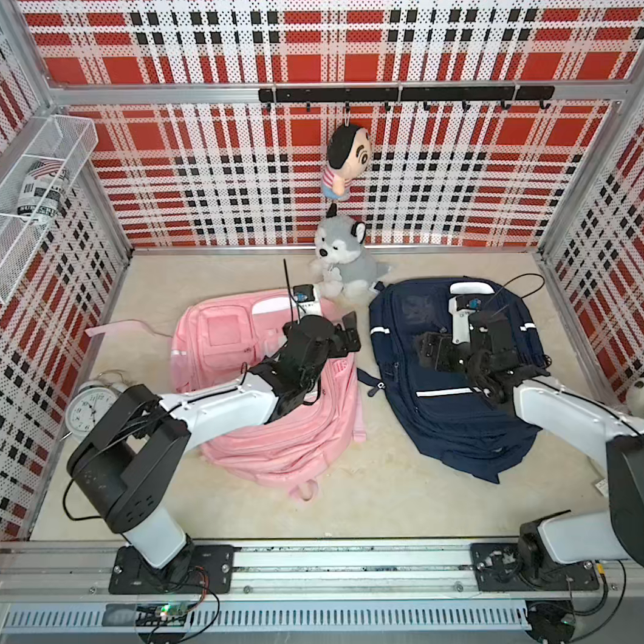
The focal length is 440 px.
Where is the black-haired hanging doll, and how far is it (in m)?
(350, 144), 0.920 m
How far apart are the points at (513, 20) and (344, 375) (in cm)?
75.8
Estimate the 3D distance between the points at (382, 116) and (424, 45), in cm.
16.2
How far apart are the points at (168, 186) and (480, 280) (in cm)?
81.6
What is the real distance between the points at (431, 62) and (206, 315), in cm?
70.9
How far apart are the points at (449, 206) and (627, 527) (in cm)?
88.6
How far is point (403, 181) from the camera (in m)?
1.14
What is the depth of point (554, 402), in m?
0.58
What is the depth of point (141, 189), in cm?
112.6
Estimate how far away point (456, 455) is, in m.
0.84
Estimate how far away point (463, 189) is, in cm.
115.5
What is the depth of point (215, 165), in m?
1.08
